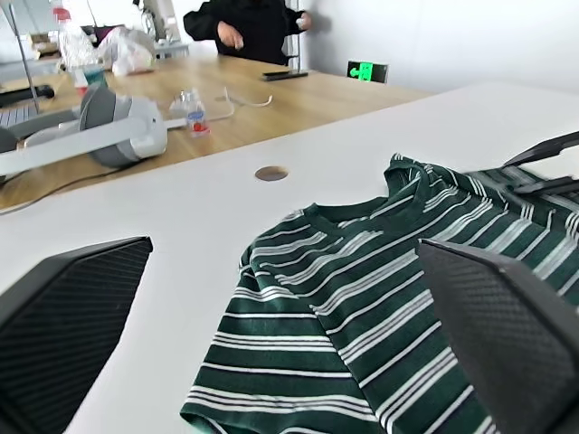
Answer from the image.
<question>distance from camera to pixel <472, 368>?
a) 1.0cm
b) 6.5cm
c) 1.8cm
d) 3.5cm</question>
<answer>b) 6.5cm</answer>
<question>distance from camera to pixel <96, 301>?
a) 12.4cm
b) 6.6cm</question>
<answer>b) 6.6cm</answer>
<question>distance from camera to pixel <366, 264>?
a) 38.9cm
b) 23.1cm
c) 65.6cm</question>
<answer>b) 23.1cm</answer>
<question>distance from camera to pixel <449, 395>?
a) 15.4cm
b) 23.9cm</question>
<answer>a) 15.4cm</answer>
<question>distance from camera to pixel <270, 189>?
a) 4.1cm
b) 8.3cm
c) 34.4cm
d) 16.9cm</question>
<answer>c) 34.4cm</answer>
